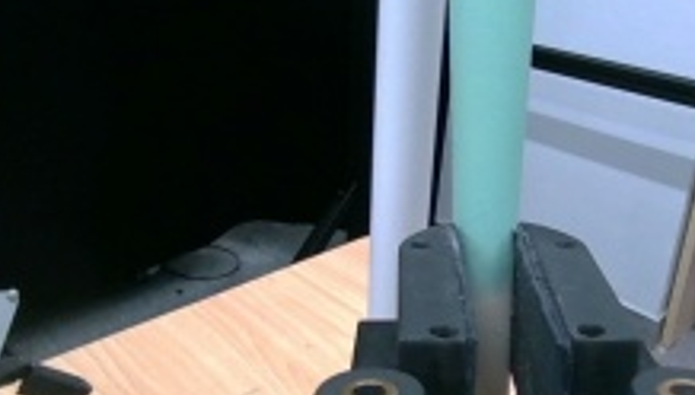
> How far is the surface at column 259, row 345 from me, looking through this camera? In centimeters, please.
In this image, the depth of the surface at column 259, row 345 is roughly 62.3 cm.
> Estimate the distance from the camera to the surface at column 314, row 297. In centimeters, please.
Looking through the camera, the surface at column 314, row 297 is about 69.7 cm away.
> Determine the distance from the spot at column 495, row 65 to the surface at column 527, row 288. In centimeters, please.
The distance separating the spot at column 495, row 65 and the surface at column 527, row 288 is roughly 2.9 cm.
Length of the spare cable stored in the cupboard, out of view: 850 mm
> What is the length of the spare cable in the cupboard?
850 mm
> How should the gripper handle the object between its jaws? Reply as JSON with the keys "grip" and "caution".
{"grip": "Close both jaws evenly on its sides with gentle, steady pressure.", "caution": "Move slowly so it does not slip, tilt or knock into the white post close by."}
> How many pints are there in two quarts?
Four pints
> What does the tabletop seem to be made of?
It seems to be made of light-coloured wood or a wood-look laminate.
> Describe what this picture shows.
A green, rod-like object stands between the two black jaws of a gripper, with a white post beside it, a wood-look tabletop below and a dark area to the left.
